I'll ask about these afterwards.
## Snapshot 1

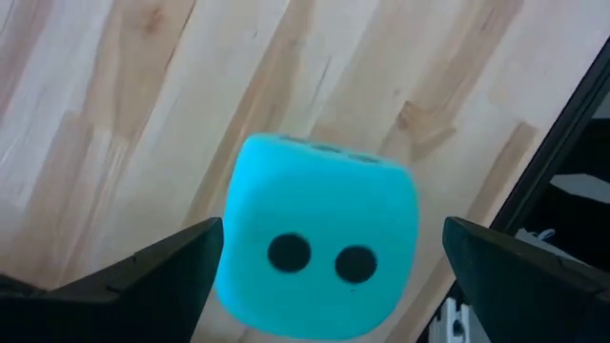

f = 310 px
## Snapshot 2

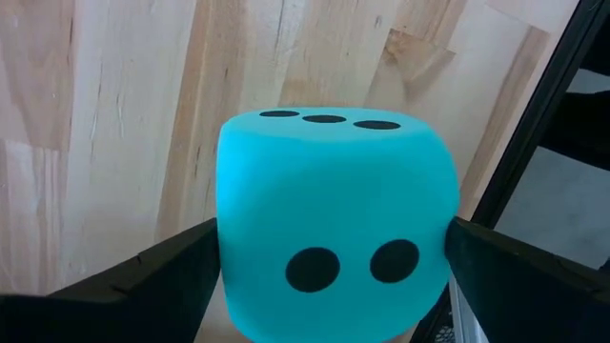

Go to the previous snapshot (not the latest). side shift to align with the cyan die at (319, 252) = 0.006 m to the left.
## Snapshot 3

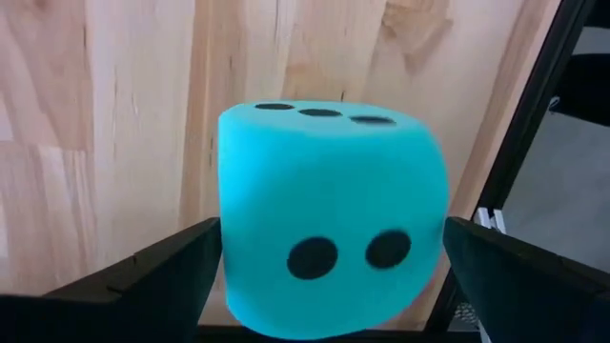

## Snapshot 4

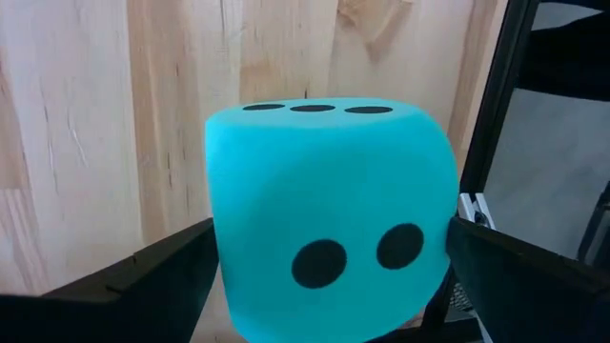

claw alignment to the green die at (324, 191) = 0.005 m to the left; 0.022 m up.
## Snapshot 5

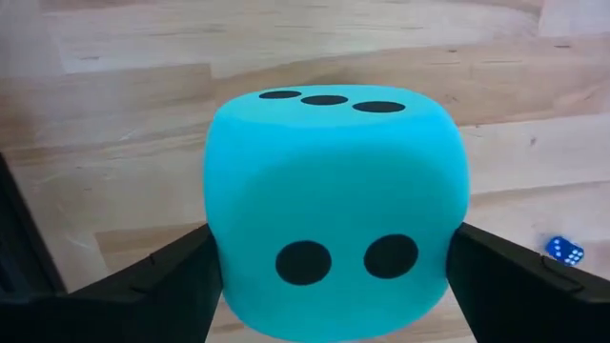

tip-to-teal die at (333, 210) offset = 0.003 m to the left; 0.019 m up; 0.025 m back.
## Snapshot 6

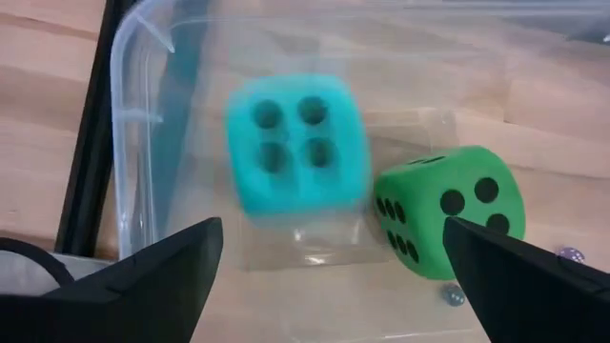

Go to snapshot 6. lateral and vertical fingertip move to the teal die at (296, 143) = 0.017 m to the left; 0.008 m up.
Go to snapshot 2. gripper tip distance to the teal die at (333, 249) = 0.016 m.
